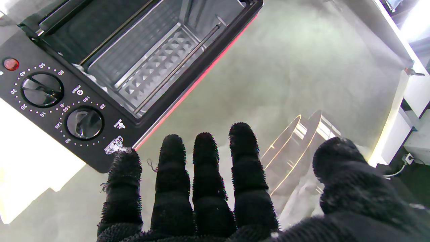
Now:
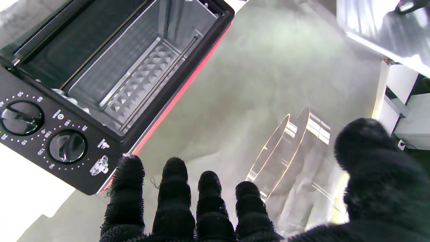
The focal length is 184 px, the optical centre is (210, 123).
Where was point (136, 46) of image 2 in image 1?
[156, 30]
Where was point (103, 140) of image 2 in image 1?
[120, 120]
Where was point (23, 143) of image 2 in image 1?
[41, 115]
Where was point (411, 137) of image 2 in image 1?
[420, 152]
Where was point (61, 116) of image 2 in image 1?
[80, 92]
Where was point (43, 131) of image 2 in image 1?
[62, 105]
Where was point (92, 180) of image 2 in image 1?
[105, 159]
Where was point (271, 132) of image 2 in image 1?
[280, 132]
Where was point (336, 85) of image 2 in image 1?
[352, 91]
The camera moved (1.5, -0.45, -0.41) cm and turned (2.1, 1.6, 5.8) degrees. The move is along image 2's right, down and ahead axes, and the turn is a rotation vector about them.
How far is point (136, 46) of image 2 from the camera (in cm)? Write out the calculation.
Match in image 1: (156, 30)
Lens distortion: small
Without the rotation = (156, 30) rotated by (-2.1, -1.6, -5.8) degrees = (143, 44)
Disparity in x = 143 - 136 = 7 px, too small to triangulate
Depth by eye ≈ 41.1 cm
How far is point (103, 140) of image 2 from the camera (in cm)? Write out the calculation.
Match in image 1: (120, 120)
Lens distortion: small
Without the rotation = (120, 120) rotated by (-2.1, -1.6, -5.8) degrees = (114, 136)
Disparity in x = 114 - 103 = 11 px
Pixels from centre = 114 - 210 = -96 px
Depth = (focal length × move right - pixels from centre × move ahead) / disparity = (184 × 1.5 - (-96) × (-0.41)) / 11 = (276 - 39.36) / 11 = 236.64 / 11 = 21.5 cm
